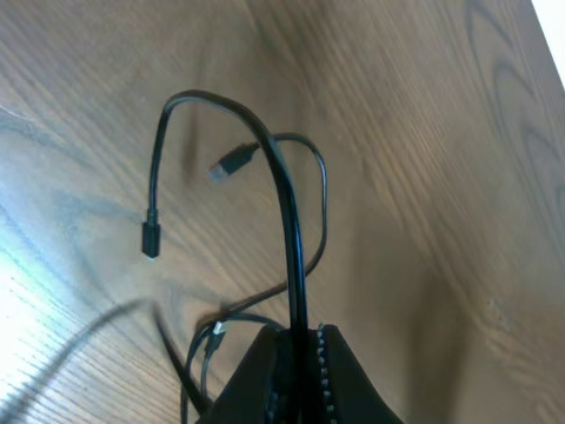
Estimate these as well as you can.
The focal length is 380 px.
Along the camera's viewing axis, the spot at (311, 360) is 8.3 cm out.
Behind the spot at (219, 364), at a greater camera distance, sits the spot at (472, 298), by 14.8 cm.
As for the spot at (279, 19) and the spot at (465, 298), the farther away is the spot at (465, 298).
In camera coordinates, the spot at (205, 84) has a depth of 32.9 cm.
